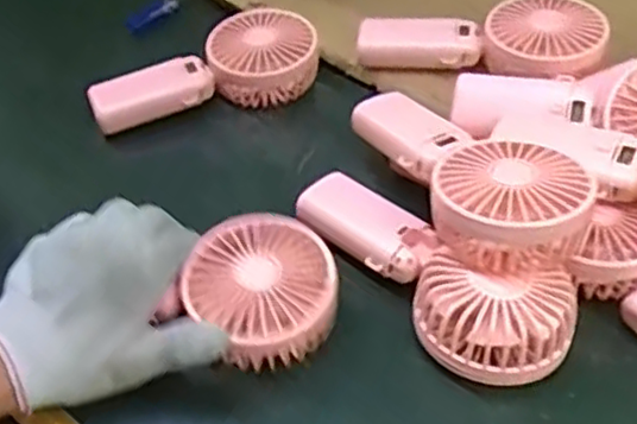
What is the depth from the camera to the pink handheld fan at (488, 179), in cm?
47.9
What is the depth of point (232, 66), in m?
0.577
